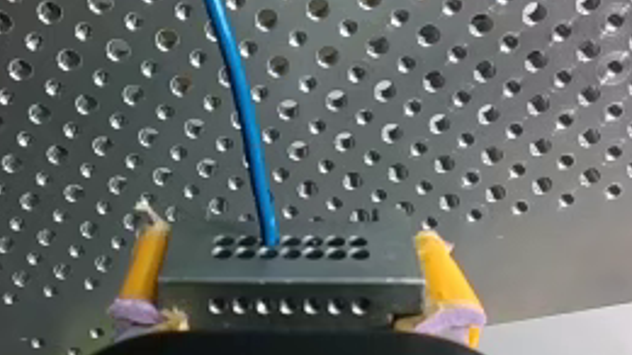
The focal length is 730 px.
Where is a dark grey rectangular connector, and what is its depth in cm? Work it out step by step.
Position in the image: (339, 280)
Edge pixels: (161, 274), (419, 274)
Apparent span = 419 − 161 = 258 px
True span ≈ 4.0 cm
Distance = focal length × true span ÷ apparent span = 730 × 4.0 ÷ 258 = 11.3 cm
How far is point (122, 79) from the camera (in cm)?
29.2
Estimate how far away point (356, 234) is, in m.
0.12
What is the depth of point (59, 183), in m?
0.32
